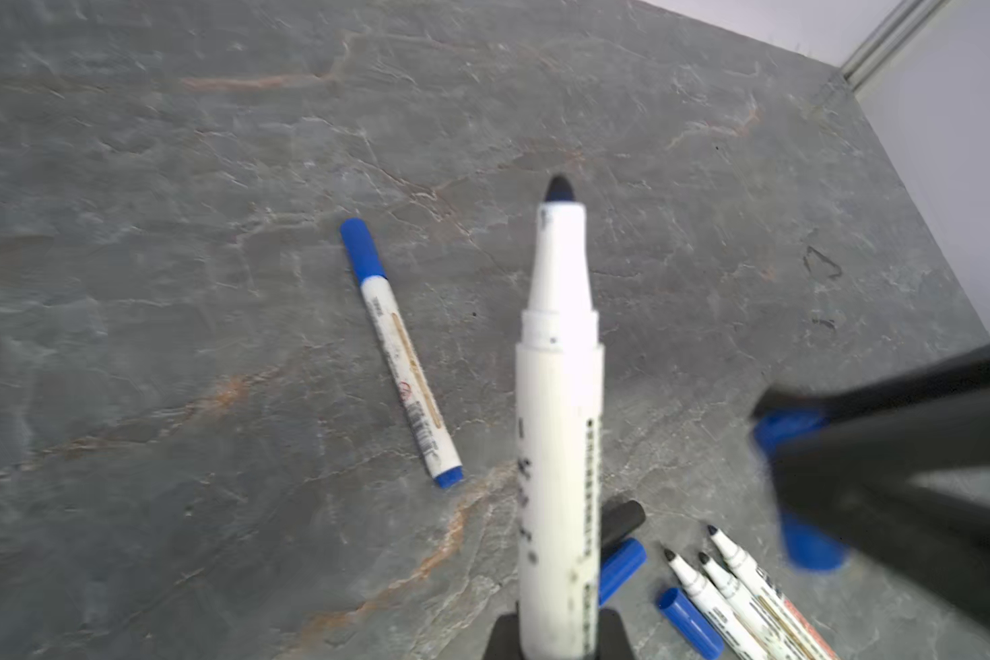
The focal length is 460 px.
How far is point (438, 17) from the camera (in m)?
0.332
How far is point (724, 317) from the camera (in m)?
0.333
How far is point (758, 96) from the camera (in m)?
0.480
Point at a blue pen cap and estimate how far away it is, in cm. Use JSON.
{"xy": [621, 565], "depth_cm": 22.2}
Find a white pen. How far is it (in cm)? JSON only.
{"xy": [559, 349], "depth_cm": 5.9}
